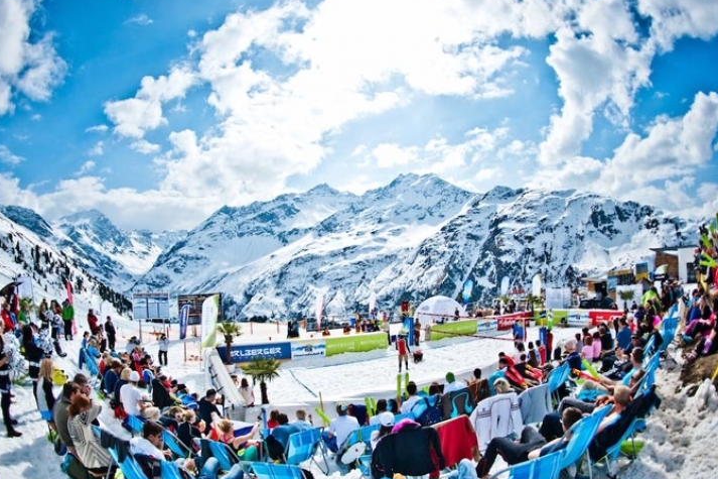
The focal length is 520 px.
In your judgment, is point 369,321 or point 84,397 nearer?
point 84,397

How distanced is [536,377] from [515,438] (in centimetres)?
431

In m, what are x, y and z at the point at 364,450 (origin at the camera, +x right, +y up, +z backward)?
(0.06, -2.77, -6.82)

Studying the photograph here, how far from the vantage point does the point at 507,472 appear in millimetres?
4097

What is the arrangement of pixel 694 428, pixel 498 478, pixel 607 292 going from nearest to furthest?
pixel 498 478
pixel 694 428
pixel 607 292

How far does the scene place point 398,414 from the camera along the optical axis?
8.25 m

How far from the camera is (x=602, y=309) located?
109 feet

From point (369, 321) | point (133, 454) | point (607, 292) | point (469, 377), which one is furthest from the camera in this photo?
point (607, 292)

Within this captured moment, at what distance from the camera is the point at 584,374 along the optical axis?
9.53m

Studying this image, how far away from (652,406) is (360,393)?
8.67 meters

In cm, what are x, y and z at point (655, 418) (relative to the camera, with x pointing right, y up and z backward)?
(371, -225, -666)

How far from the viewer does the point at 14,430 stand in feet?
23.1

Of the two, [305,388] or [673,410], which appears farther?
[305,388]

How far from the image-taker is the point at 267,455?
6997mm

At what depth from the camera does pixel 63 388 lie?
5.77 meters

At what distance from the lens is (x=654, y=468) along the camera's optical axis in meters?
5.28

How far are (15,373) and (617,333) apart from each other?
13534mm

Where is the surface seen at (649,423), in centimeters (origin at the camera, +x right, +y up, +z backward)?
(359, -228, -657)

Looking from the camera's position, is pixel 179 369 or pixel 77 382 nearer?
pixel 77 382

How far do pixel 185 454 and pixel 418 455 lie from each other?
10.8 ft

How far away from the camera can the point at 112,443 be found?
16.5 feet

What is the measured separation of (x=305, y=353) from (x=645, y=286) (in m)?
24.1

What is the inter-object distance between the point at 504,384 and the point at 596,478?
73.8 inches
